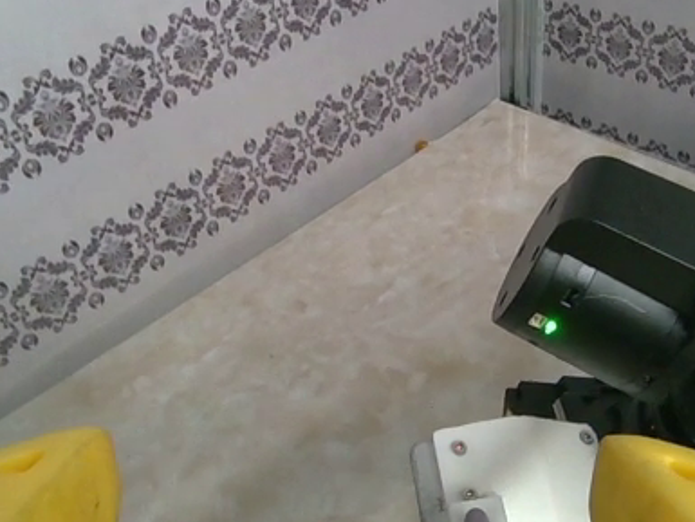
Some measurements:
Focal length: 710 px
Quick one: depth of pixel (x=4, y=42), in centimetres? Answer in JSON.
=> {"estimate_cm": 45.8}
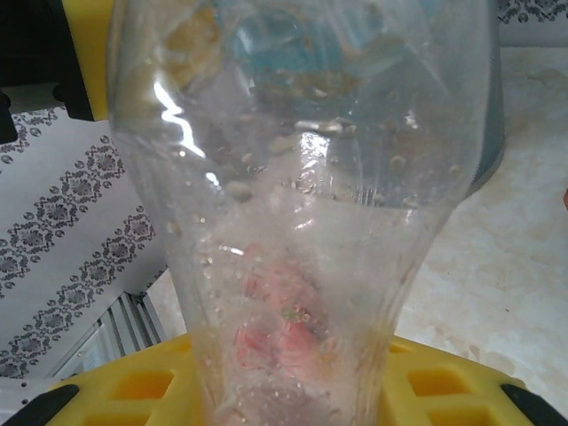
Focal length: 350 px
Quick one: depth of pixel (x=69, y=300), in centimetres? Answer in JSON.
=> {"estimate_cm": 66.4}
